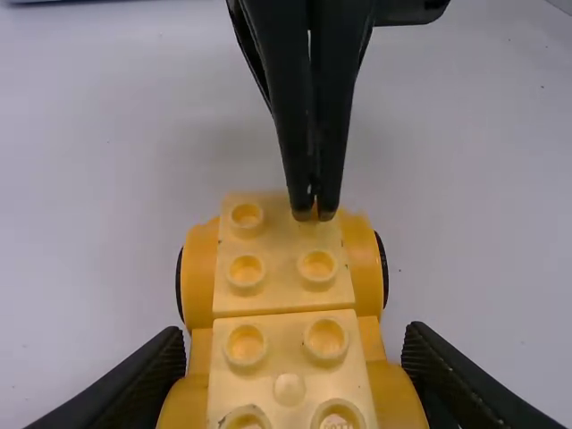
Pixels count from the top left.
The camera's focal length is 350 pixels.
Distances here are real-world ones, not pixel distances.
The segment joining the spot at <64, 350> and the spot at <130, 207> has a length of 6.3cm.
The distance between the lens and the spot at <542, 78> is 21.7cm.
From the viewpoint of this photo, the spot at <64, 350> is 11.3cm away.
